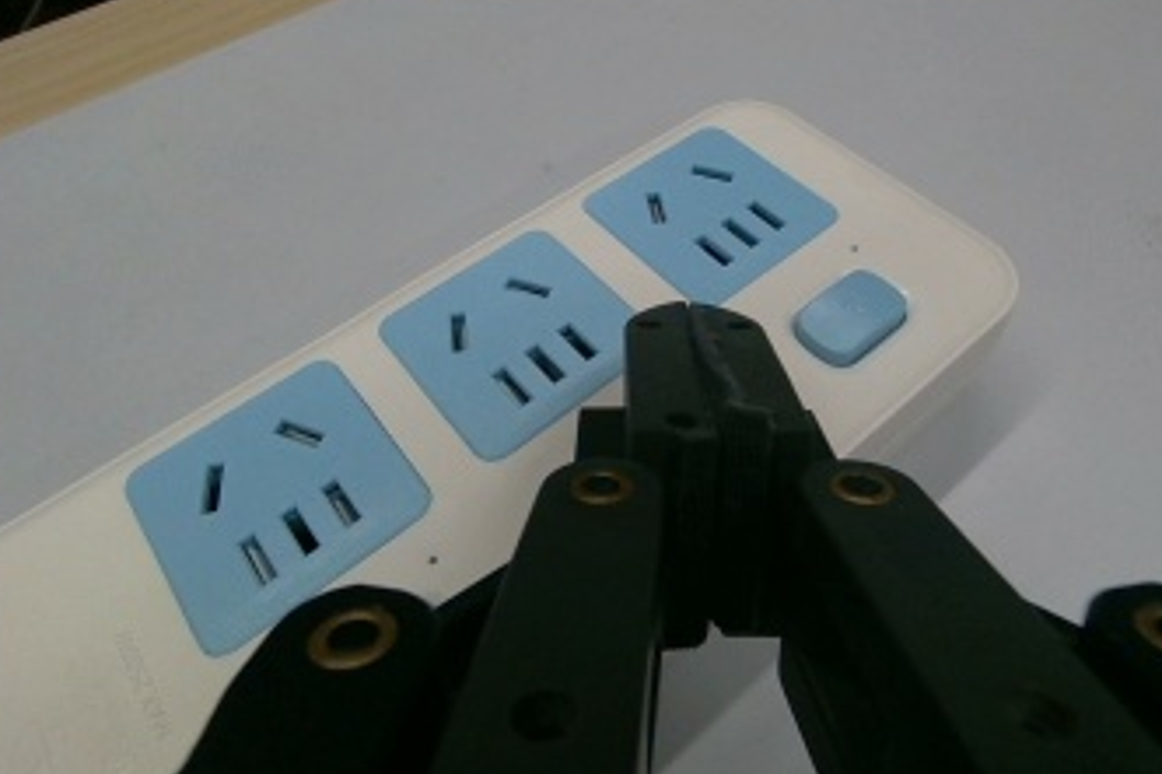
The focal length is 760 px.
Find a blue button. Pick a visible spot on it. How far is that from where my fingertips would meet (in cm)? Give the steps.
Where the fingertips would meet: pixel (701, 381), depth ≈ 11.2 cm
Blue button: pixel (852, 316), depth ≈ 11.9 cm
Forward = object depth - fingertip depth = 11.9 - 11.2 = 0.7 cm
Right of the fingertips ≈ 2.4 cm
Down from the fingertips ≈ -1.0 cm
Total distance = √(forward² + right² + down²) = √(0.7² + 2.4² + (-1.0)²) = 2.7 cm
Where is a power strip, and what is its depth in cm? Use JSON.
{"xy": [351, 474], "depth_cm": 10.8}
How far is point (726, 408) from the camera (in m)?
0.08
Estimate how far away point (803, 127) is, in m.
0.15
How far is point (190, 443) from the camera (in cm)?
11.1
